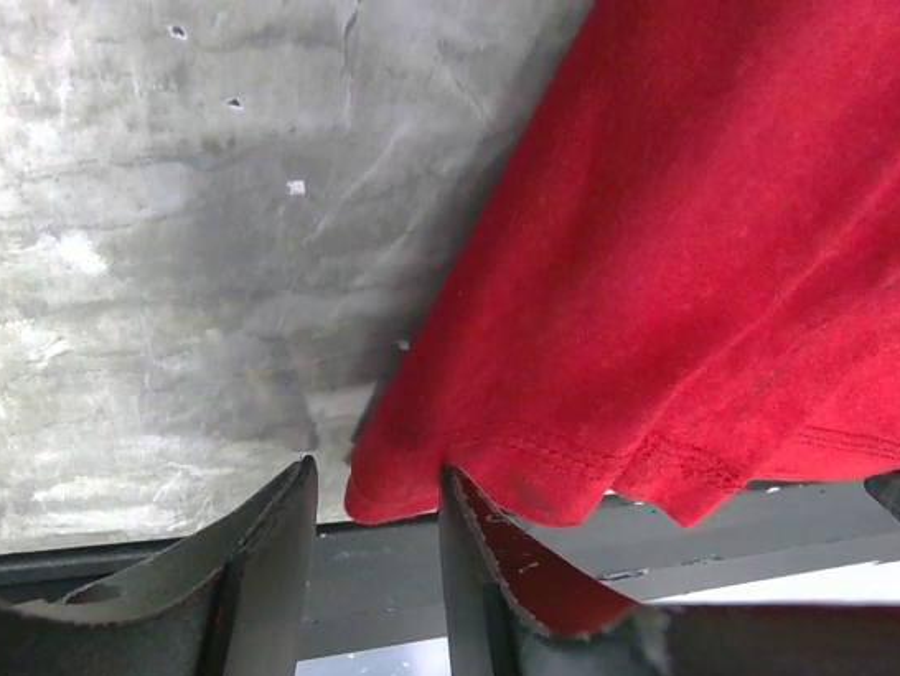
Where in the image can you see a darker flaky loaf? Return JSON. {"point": null}
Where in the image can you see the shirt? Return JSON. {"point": [701, 248]}
